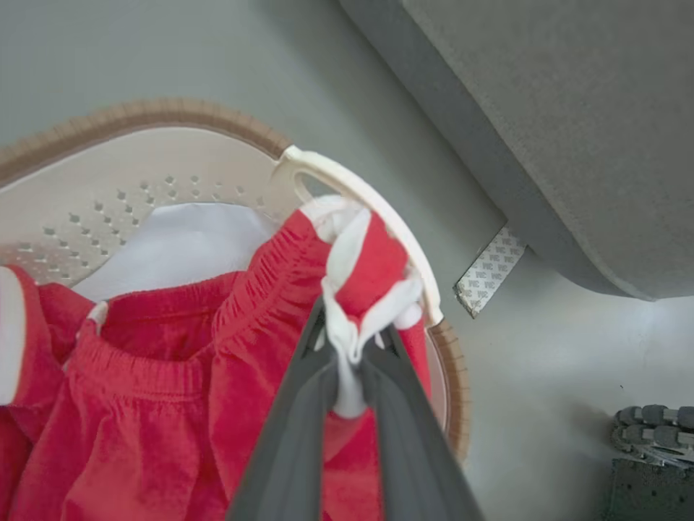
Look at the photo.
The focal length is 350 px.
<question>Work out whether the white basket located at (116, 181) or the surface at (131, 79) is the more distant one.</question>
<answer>The surface at (131, 79) sits farther back.</answer>
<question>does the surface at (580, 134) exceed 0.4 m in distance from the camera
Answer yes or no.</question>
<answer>No</answer>
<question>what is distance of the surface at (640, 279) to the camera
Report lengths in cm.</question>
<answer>It's about 29.3 cm away.</answer>
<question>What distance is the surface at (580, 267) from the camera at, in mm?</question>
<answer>Approximately 318 mm.</answer>
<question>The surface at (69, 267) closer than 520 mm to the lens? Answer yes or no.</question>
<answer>Yes</answer>
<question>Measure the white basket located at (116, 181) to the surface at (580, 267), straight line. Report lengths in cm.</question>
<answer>36.4 cm or so.</answer>
